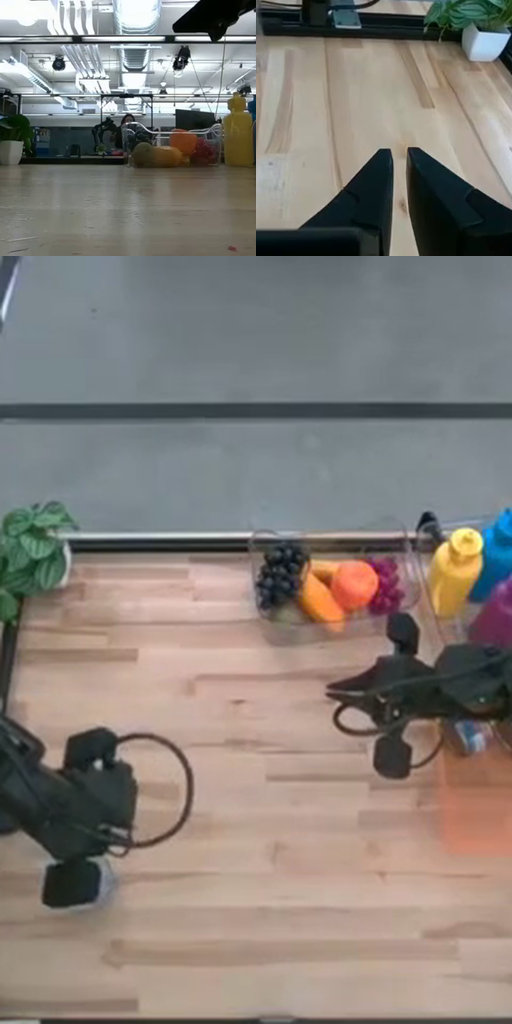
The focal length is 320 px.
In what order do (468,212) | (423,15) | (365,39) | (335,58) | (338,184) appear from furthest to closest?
(423,15), (365,39), (335,58), (338,184), (468,212)

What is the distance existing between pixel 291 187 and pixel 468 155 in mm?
239

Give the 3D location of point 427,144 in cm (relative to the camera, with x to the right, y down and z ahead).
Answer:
(6.0, 2.3, 45.2)

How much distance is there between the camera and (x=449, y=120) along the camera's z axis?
49.4 cm

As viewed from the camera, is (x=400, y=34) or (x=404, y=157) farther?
(x=400, y=34)

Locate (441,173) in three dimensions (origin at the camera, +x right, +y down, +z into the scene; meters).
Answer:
(0.015, 0.012, 0.086)

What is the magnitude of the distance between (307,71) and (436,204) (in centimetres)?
48.2

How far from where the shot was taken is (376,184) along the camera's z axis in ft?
0.254

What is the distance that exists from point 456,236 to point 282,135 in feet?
1.273

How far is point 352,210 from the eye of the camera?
6.6cm

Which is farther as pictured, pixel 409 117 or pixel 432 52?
pixel 432 52

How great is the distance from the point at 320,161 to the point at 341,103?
11.4 centimetres

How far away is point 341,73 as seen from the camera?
533 mm

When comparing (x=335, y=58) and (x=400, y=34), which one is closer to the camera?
(x=335, y=58)

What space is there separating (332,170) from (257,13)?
0.255m

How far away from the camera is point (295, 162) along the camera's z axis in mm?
395

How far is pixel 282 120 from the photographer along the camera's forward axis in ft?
1.438

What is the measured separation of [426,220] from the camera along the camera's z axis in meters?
0.083

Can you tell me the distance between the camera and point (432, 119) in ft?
1.606

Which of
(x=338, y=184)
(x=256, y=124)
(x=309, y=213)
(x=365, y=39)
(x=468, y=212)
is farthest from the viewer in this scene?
(x=365, y=39)

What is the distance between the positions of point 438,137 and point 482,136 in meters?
0.069

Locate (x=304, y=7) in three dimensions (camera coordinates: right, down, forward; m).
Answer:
(-0.145, -0.221, 0.568)

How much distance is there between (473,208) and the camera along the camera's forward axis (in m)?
0.067
